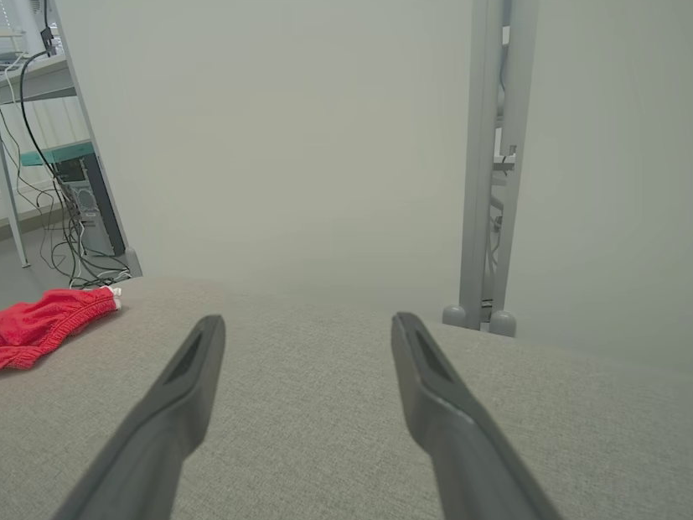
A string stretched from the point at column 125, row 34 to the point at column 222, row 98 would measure 305 millimeters.
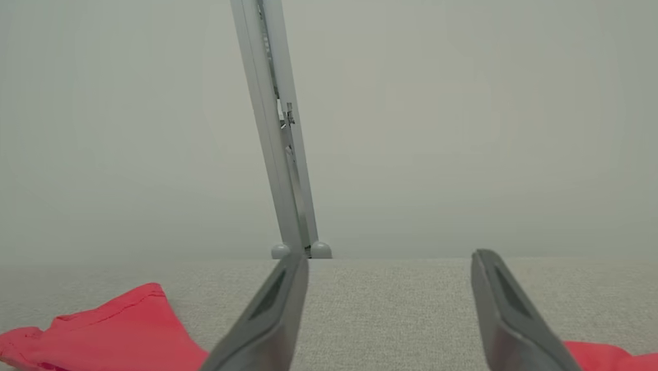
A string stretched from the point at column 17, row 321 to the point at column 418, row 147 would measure 550 millimeters.
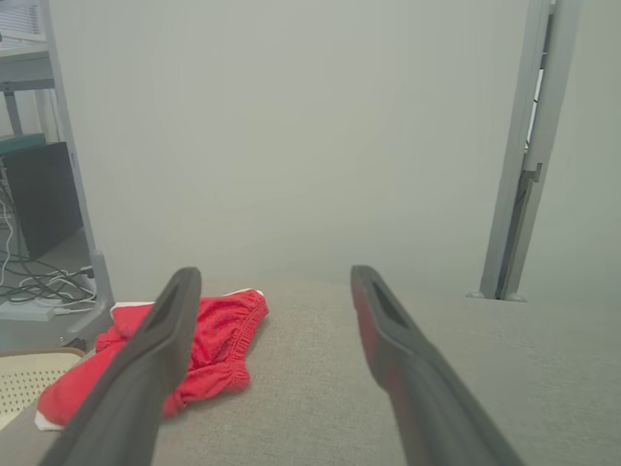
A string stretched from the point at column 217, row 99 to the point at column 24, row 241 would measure 1227 millimeters.
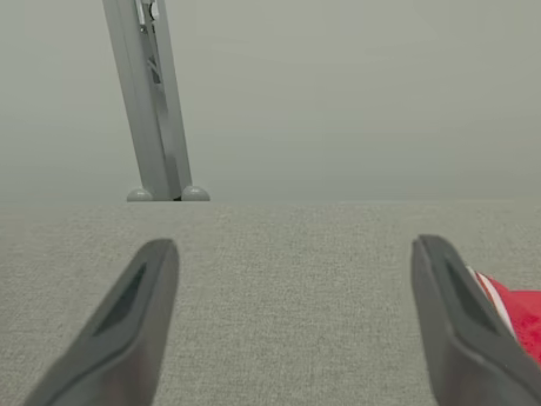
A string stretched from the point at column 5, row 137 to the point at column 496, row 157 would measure 659 millimeters.
